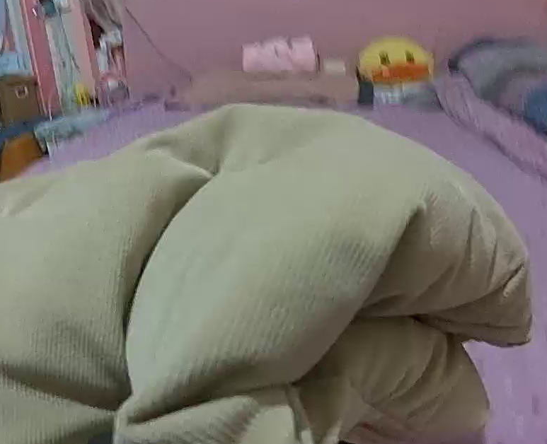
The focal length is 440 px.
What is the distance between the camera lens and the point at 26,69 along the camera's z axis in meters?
2.024

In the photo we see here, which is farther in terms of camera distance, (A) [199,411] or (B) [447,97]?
(B) [447,97]

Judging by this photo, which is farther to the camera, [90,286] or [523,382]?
[523,382]

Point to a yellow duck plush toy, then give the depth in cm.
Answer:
(395, 66), 153.3 cm

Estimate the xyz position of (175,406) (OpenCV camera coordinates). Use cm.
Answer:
(-1.7, 3.3, 7.2)

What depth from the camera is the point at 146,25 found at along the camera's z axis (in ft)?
5.905

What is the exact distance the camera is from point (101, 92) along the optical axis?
1.988 metres

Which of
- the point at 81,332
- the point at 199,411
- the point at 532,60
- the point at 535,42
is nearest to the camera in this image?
the point at 199,411

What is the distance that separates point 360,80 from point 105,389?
1.683 metres

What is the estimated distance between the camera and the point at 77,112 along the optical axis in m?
2.000

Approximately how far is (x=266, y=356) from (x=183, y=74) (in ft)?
6.363

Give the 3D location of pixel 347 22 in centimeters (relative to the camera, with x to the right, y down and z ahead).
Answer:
(31.8, -82.8, 165.0)

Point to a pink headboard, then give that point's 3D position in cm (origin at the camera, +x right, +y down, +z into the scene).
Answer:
(331, 13), at (25.5, -87.1, 165.3)

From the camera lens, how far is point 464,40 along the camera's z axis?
1.579m

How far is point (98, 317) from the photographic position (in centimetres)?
9.4

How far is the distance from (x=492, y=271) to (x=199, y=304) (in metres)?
0.073

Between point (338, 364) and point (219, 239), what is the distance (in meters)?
0.040

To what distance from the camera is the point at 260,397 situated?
0.075 meters

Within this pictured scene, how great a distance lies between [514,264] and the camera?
0.340 ft
